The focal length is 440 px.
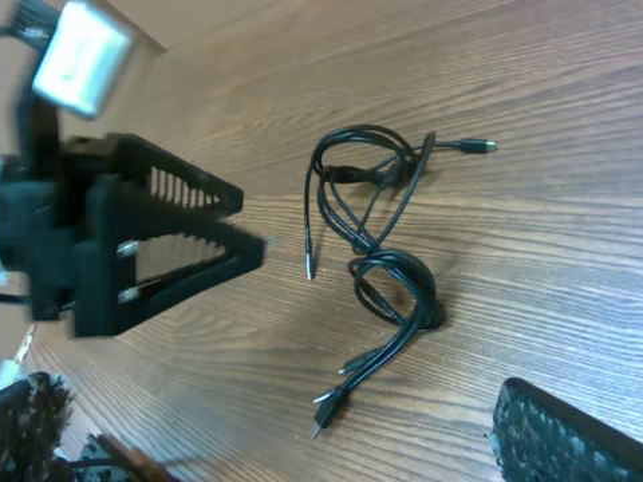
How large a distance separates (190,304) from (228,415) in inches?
6.63

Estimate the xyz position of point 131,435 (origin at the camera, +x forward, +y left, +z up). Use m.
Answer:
(0.544, 0.246, -0.253)

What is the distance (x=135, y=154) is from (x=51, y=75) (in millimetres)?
78

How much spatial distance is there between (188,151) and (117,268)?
0.607 m

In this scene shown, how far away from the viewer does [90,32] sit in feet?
0.554

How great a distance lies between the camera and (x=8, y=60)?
31.40 inches

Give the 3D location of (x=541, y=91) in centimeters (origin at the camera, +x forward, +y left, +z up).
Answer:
(39.0, -18.9, 12.9)

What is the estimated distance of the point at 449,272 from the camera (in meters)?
0.376

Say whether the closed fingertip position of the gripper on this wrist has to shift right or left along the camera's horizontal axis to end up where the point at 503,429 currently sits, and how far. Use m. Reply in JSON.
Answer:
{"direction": "right", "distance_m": 0.047}

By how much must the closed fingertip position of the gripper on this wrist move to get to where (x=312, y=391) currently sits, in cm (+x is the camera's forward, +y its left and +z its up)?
(31.6, 0.1, -10.8)

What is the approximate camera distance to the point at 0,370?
3075 mm

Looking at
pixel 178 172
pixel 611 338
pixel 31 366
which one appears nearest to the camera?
pixel 178 172

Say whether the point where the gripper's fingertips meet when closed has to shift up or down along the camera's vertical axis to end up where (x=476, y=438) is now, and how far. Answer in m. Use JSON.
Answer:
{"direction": "down", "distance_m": 0.106}

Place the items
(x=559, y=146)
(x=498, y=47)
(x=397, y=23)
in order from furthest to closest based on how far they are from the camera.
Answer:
(x=397, y=23) → (x=498, y=47) → (x=559, y=146)

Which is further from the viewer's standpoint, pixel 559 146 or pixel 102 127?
pixel 102 127

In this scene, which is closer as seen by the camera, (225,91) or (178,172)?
(178,172)

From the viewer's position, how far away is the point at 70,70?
0.559ft

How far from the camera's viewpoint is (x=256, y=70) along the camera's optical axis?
69.7 cm

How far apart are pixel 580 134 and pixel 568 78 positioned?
5.8cm

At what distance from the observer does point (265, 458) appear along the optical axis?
16.26 inches

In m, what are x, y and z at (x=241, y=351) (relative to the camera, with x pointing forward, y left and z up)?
(0.485, 0.091, -0.124)

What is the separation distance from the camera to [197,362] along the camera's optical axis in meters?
0.521

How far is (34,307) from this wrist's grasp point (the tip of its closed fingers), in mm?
135

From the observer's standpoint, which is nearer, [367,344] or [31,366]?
[367,344]

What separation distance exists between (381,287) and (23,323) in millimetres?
817

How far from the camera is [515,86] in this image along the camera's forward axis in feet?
1.334
